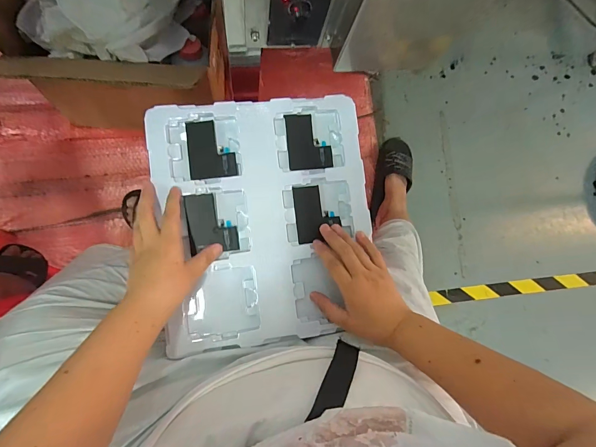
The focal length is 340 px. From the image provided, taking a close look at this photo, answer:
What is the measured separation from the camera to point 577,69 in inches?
45.35

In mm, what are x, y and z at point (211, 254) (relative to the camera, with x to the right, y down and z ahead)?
(-108, 39, 423)

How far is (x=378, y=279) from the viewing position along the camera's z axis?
0.41 m

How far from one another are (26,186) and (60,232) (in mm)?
138

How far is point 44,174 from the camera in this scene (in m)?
0.86

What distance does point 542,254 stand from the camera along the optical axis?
1.08 metres

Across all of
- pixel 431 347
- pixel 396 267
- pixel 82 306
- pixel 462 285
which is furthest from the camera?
pixel 462 285

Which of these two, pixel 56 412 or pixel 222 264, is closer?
pixel 56 412

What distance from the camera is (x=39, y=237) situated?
882 mm

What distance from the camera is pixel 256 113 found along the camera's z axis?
451 millimetres

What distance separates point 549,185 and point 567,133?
199 millimetres

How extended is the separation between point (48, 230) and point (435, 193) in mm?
1106

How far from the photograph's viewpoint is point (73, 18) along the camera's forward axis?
597 mm

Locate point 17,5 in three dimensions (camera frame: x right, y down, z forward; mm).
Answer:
(-520, -405, 626)

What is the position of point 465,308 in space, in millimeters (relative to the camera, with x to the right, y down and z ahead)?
(515, 262, 1038)

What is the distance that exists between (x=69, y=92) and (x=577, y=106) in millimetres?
1499

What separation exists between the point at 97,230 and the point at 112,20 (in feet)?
1.73

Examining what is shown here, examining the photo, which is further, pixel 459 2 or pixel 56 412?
pixel 459 2

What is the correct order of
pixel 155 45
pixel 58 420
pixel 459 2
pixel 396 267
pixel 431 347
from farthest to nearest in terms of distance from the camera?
pixel 155 45, pixel 396 267, pixel 431 347, pixel 459 2, pixel 58 420

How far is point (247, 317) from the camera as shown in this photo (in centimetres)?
43.8

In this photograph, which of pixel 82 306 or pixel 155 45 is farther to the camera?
pixel 155 45

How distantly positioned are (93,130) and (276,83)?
0.49m

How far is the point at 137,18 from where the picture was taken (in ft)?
2.03
